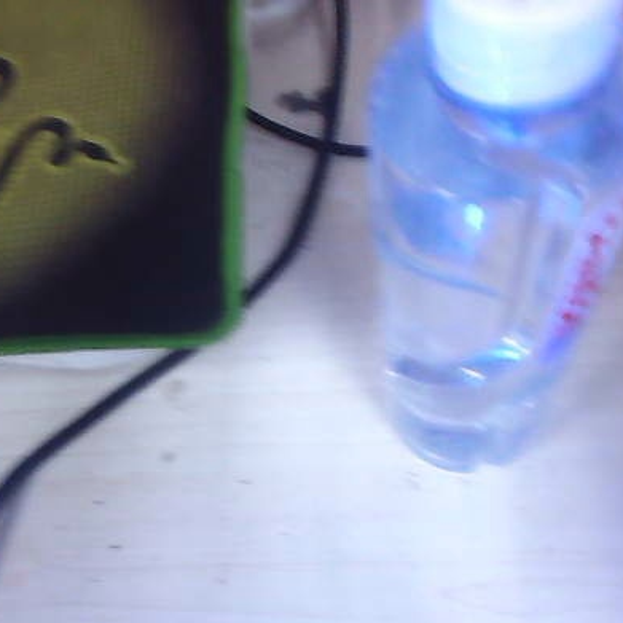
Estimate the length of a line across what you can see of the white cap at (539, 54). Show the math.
Physical span ≈ 3.0 cm
Edge pixels: (432, 54), (614, 54)
Span in the image = 614 - 432 = 182 px
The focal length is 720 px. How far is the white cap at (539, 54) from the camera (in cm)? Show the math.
Depth = focal length · physical span / span in the image = 720 · 3.0 / 182 = 11.9 cm
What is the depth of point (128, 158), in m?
0.265
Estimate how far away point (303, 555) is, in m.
0.260
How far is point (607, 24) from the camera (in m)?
0.114
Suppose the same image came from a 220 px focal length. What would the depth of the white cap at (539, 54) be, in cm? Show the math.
Depth = focal length · physical span / span in the image = 220 · 3.0 / 182 = 3.6 cm
